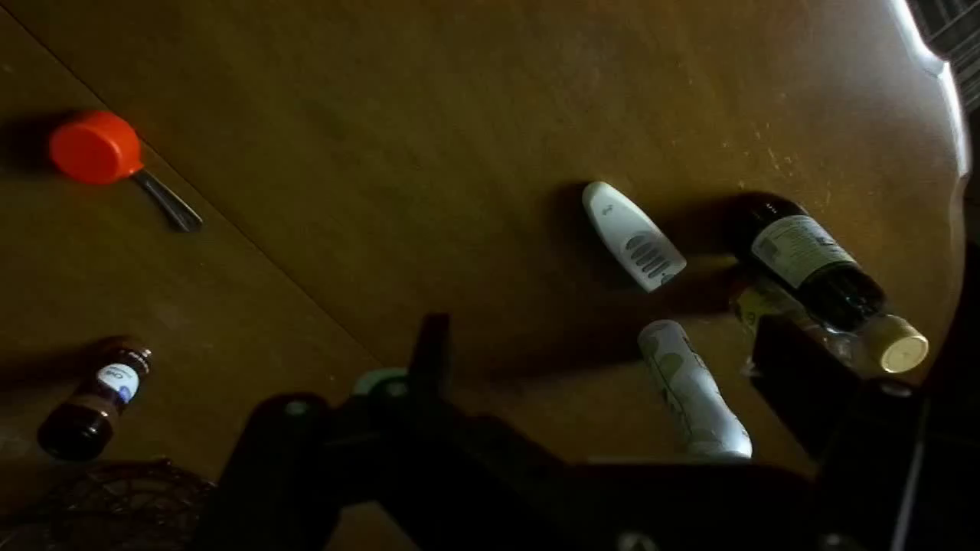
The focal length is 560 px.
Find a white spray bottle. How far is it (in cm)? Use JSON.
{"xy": [692, 390], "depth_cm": 52.5}
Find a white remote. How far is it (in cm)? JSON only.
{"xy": [632, 236], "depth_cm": 53.5}
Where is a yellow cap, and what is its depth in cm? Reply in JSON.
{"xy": [903, 349], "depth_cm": 37.9}
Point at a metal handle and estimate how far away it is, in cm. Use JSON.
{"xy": [170, 201], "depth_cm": 49.4}
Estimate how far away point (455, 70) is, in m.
0.463
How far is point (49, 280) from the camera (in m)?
0.521
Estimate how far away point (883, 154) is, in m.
0.540
